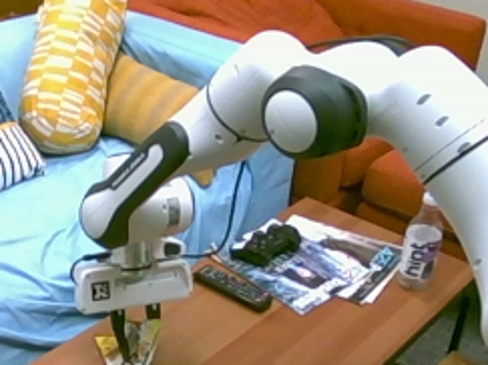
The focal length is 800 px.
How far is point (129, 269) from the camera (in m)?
1.303
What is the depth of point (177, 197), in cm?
119.7
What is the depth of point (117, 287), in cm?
131.2
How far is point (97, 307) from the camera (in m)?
1.307
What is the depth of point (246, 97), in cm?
96.7
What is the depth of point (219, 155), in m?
1.037
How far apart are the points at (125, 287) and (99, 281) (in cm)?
4.6
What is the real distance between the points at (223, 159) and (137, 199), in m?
0.134
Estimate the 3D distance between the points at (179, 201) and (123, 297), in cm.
21.1
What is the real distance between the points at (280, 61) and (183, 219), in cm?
33.8
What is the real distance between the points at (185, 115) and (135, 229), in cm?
19.7
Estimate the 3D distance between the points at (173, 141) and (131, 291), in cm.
35.7
